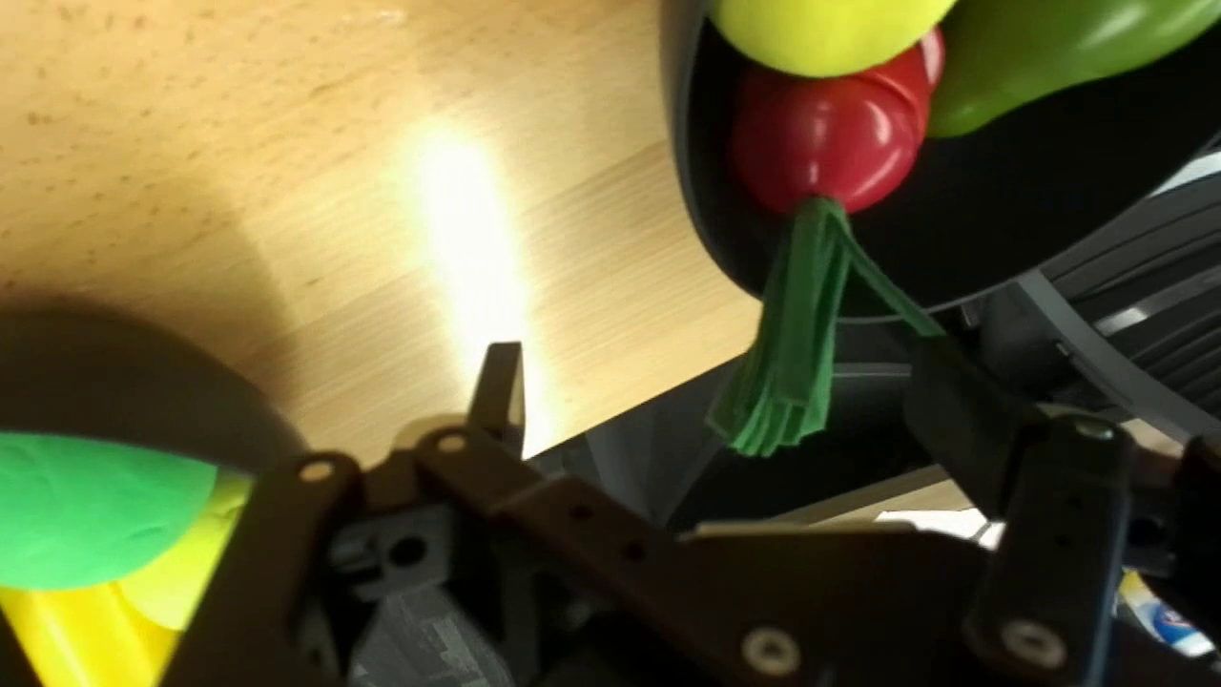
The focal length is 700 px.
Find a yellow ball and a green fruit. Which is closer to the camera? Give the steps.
Yellow ball: at (807, 36), depth ≈ 14.4 cm
Green fruit: at (1032, 46), depth ≈ 17.4 cm
Compare the depths: 14.4 < 17.4
Closer to the camera: yellow ball
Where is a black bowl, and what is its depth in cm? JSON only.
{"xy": [1019, 187], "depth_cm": 22.8}
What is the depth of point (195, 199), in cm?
19.0
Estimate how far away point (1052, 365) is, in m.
1.13
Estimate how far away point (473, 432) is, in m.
0.11
